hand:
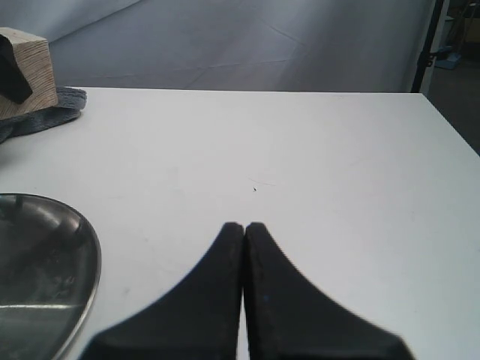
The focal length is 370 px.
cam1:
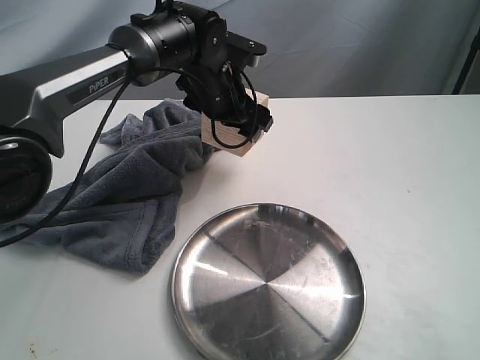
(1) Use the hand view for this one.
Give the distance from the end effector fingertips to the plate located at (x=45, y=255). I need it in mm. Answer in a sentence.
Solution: The plate located at (x=45, y=255) is 274mm away.
